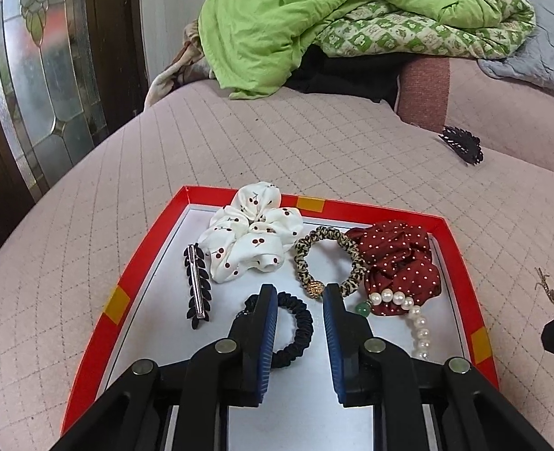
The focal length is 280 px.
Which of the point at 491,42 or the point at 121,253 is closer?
the point at 121,253

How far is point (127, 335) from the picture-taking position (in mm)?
175

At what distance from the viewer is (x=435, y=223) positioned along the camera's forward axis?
9.55 inches

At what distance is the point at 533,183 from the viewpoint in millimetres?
358

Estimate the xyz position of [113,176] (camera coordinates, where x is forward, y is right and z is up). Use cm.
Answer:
(34.1, -23.4, 6.8)

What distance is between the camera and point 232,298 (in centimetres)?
20.1

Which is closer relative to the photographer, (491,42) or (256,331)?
(256,331)

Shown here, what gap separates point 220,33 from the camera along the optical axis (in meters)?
0.50

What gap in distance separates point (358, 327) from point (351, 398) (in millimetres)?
28

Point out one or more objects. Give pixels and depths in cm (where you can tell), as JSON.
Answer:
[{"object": "black leaf hair clip", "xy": [197, 287], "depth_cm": 19.4}, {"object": "pearl bracelet", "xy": [416, 316]}, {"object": "leopard hair tie", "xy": [330, 258]}, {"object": "white cherry scrunchie", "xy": [254, 231], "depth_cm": 21.2}, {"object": "black hair tie", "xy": [294, 325]}, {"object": "glass-panelled wooden door", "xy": [33, 55]}]

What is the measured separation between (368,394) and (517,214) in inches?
15.87

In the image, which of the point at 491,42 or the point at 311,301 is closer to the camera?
the point at 311,301

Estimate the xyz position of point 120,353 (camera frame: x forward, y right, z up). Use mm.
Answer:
(164, -116, -93)

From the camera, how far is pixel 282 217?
0.23 m

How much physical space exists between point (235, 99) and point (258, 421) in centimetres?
52.9

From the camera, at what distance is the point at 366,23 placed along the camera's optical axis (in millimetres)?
464

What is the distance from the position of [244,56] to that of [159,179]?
1.059 feet

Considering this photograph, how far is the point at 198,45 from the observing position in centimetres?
54.6
